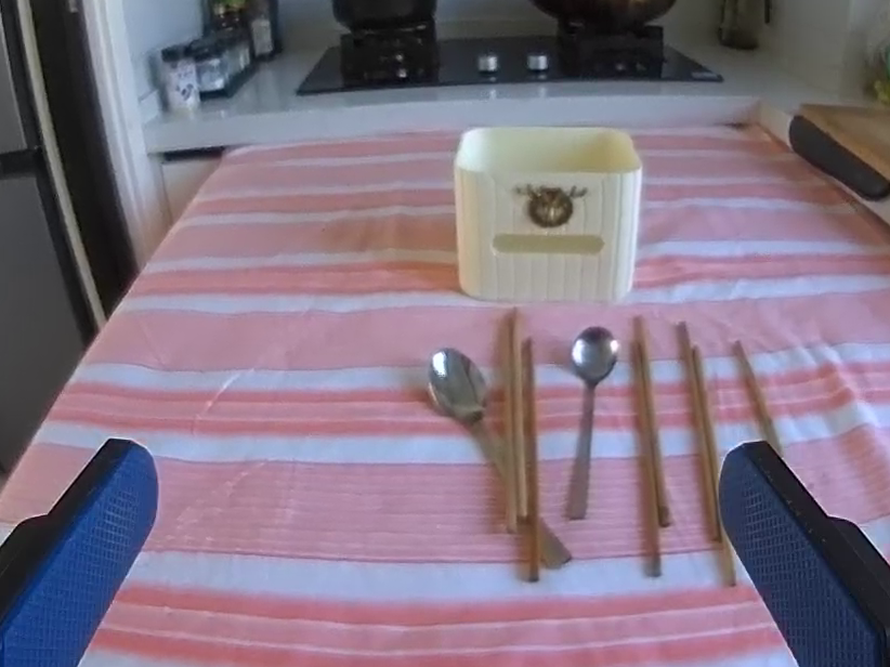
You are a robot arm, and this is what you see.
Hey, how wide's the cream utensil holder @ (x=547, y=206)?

Maybe 0.157 meters.

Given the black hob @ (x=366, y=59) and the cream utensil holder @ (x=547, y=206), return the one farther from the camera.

The black hob is farther.

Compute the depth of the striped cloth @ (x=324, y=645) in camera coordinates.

Looks like 0.305 meters.

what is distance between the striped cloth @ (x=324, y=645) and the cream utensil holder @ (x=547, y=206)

That's roughly 0.382 meters.

